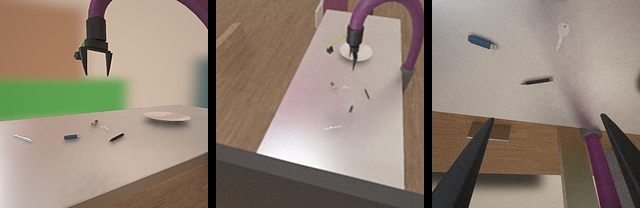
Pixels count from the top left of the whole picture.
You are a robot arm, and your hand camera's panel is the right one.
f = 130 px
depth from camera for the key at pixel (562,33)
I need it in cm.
It's roughly 25.2 cm from the lens.
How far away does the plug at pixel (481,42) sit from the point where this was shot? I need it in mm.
Around 268 mm.
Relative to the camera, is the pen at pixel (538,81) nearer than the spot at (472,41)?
No
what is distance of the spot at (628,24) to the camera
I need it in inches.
9.3 in or so.
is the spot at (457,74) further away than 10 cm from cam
Yes
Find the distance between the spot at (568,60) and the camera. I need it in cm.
The camera is 29.8 cm from the spot at (568,60).
